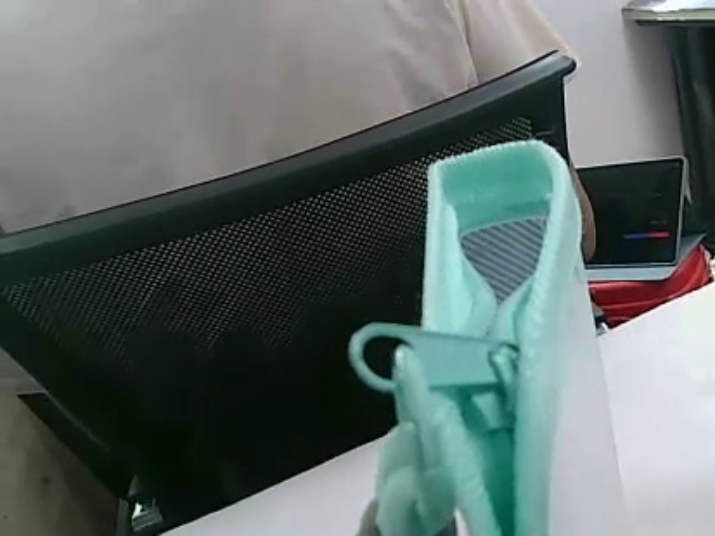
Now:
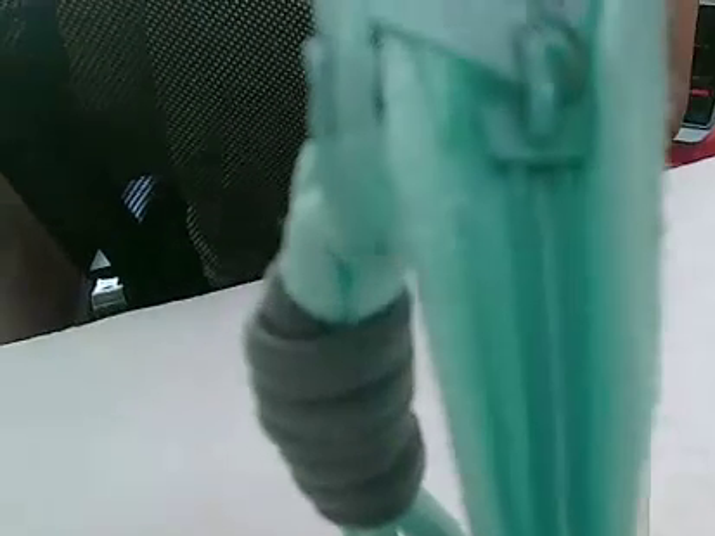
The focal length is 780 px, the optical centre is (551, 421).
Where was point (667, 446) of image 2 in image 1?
[653, 519]
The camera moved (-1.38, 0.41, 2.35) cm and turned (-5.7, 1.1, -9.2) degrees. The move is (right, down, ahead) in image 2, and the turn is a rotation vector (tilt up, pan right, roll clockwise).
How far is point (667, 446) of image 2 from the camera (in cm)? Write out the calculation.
Same point in image 1: (653, 519)
Lens distortion: small
Corrected for the turn = (653, 519) rotated by (5.7, -1.1, 9.2) degrees = (626, 455)
Parallax in x = 626 - 667 = -41 px
Pixels from centre = 626 - 551 = 75 px
Depth = (focal length * move right - pixels from centre * move ahead) / parallax = (780 * (-1.38) - 75 * 2.35) / (-41) = (-1076.4 - 176.25) / (-41) = -1252.65 / (-41) = 30.6 cm
